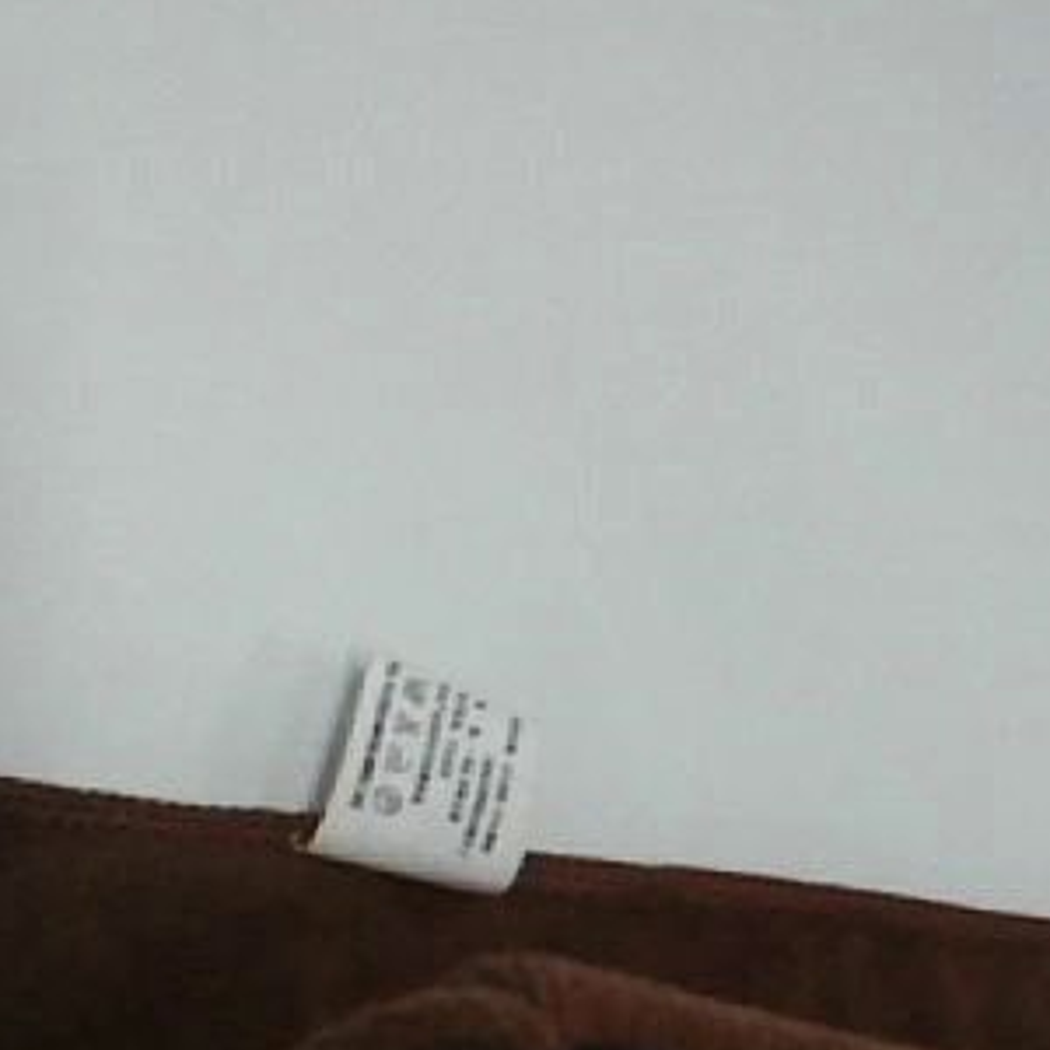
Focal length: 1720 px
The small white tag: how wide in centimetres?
The physical width of the small white tag comes out to 2.5 centimetres.
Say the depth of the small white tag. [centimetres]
The small white tag appears at a camera distance of 21.4 centimetres.
